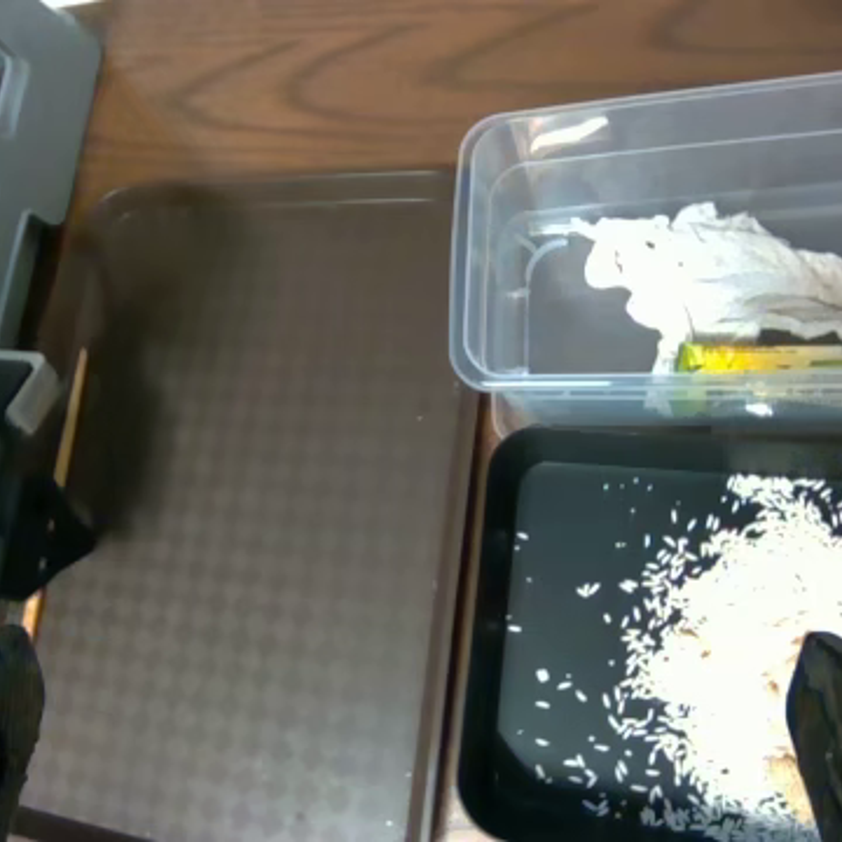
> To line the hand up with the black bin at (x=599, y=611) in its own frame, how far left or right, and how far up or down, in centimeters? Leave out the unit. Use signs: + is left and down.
(-9.5, 17.1)
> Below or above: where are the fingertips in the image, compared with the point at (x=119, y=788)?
above
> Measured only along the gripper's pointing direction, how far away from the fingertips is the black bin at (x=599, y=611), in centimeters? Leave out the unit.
23.0
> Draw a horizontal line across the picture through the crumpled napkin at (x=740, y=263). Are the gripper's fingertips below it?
yes
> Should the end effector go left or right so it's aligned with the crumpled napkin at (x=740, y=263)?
right
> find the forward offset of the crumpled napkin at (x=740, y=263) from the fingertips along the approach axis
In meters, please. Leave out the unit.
0.303
